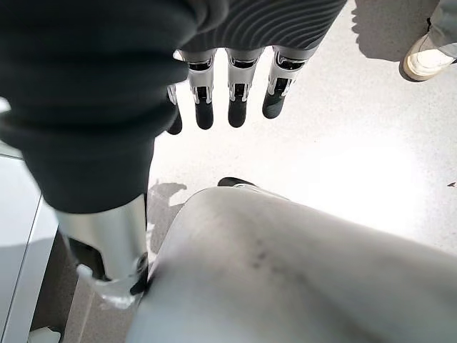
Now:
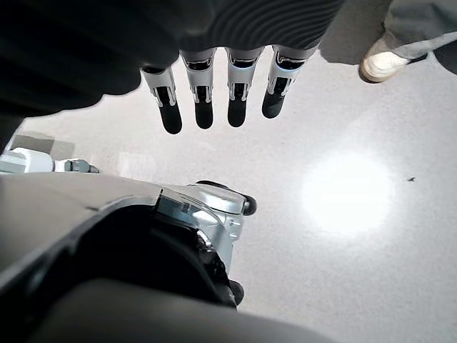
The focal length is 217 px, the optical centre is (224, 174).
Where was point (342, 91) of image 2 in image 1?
[381, 89]
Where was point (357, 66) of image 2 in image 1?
[398, 63]
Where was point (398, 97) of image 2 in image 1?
[441, 98]
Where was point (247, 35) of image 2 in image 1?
on the gripper
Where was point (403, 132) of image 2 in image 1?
[445, 135]
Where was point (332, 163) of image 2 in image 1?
[367, 165]
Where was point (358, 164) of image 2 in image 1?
[395, 167]
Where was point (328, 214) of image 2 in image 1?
[361, 217]
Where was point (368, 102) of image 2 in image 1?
[409, 102]
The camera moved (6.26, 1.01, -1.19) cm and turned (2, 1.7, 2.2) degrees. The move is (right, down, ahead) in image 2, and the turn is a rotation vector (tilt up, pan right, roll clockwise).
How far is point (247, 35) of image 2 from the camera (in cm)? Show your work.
Match in image 1: it moves with the camera, so can't triangulate
Depth ≈ 8.4 cm
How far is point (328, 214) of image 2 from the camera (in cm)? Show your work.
Match in image 1: (361, 217)
Lens distortion: small
Corrected for the turn = (361, 217) rotated by (-2, -1.7, -2.2) degrees = (355, 219)
Shift in x = 355 − 328 = 27 px
Pixels from centre = 355 − 224 = 131 px
Depth = (focal length × move right − pixels from centre × move ahead) ÷ shift = (217 × 6.26 − 131 × (-1.19)) ÷ 27 = (1358.42 − (-155.89)) ÷ 27 = 1514.31 ÷ 27 = 56.1 cm
